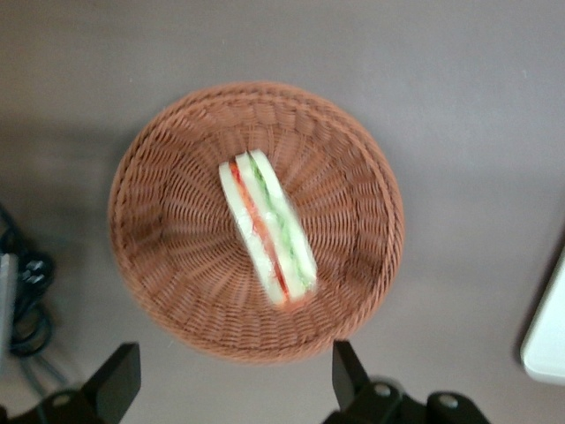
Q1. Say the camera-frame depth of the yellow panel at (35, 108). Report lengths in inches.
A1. No yellow panel visible

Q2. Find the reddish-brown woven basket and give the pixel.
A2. (168, 265)

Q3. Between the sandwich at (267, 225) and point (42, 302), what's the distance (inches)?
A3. Approximately 12.8 inches

